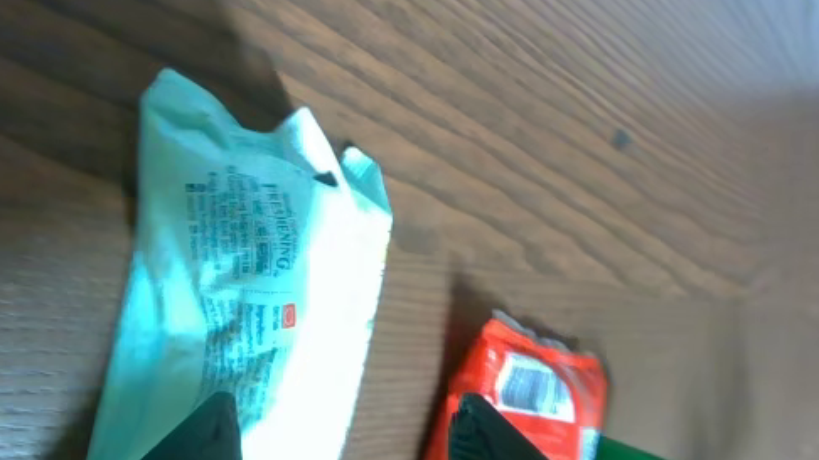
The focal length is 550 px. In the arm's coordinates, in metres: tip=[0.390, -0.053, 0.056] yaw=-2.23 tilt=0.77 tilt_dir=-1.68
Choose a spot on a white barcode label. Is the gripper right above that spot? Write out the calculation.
White barcode label: at (533, 391)
Spot straight below the gripper: (251, 379)
Gap right in the picture ≈ 0.129 m
Gap up in the picture ≈ -0.036 m
Picture right, in the arm's axes = (cos(yaw), sin(yaw)) = (cos(-2.23), sin(-2.23)) = (-0.612, -0.790)
Picture up, in the arm's axes = (-sin(yaw), cos(yaw)) = (0.790, -0.612)
Move = gap right × picture right + gap up × picture up = 0.129 × (-0.612, -0.790) + (-0.036) × (0.790, -0.612) = (-0.107, -0.080) m
Goal = tip + move = (0.390, -0.053) + (-0.107, -0.080) = (0.283, -0.133) m
Distance to move = √((-0.107)² + (-0.080)²) = 0.134 m
Lined up (within 0.02 m)? 0.134 ≥ 0.02, so no
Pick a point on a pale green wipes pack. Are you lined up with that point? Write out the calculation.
Pale green wipes pack: at (263, 214)
Spot straight below the gripper: (251, 379)
Gap right in the picture ≈ 0.004 m
Gap up in the picture ≈ 0.036 m
Picture right, in the arm's axes = (cos(yaw), sin(yaw)) = (cos(-2.23), sin(-2.23)) = (-0.612, -0.790)
Picture up, in the arm's axes = (-sin(yaw), cos(yaw)) = (0.790, -0.612)
Move = gap right × picture right + gap up × picture up = 0.004 × (-0.612, -0.790) + 0.036 × (0.790, -0.612) = (0.026, -0.025) m
Goal = tip + move = (0.390, -0.053) + (0.026, -0.025) = (0.416, -0.078) m
Distance to move = √(0.026² + (-0.025)²) = 0.036 m
Lined up (within 0.02 m)? 0.036 ≥ 0.02, so no
